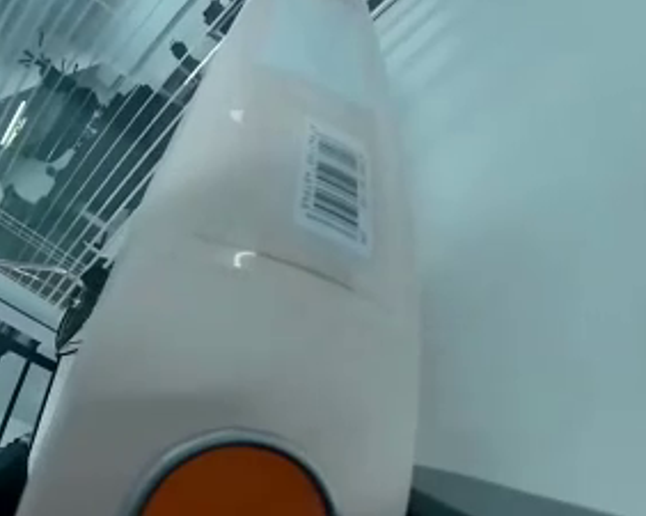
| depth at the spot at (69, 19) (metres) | 0.307 |
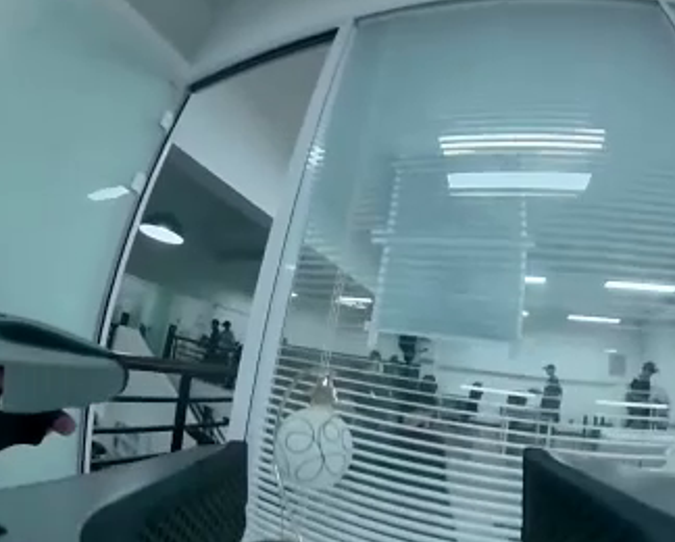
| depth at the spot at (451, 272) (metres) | 0.599 |
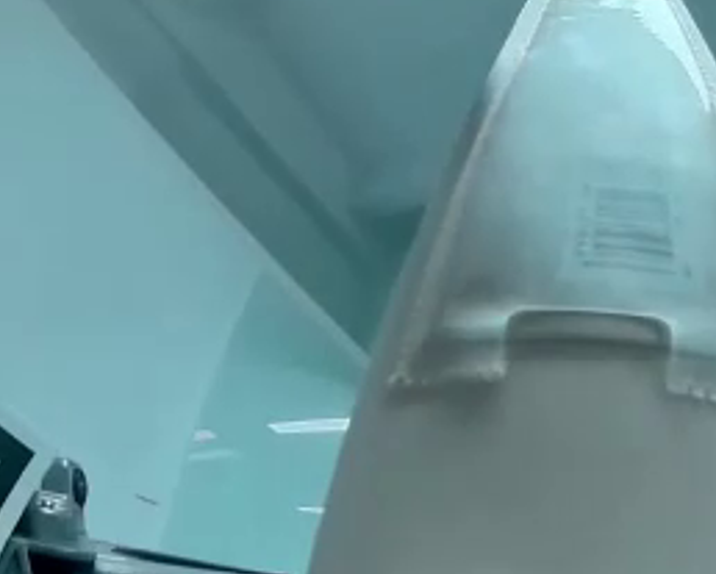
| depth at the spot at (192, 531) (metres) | 1.286 |
